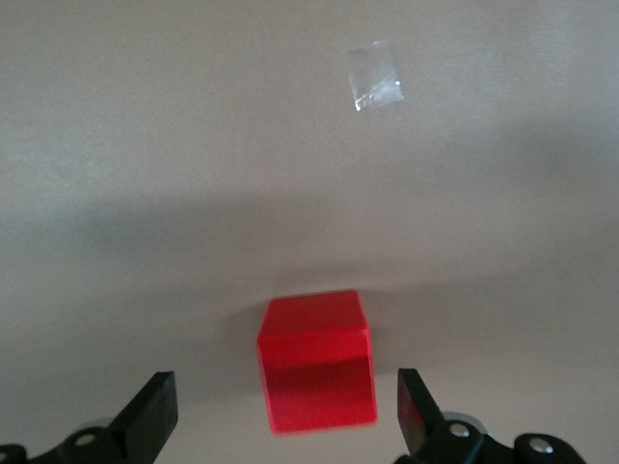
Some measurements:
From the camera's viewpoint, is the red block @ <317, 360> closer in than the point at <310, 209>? Yes
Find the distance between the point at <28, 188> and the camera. 0.190 m
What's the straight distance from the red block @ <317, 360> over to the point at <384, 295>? 0.058 m
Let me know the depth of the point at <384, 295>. 0.202 m
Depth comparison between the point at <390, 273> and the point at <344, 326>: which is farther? The point at <390, 273>
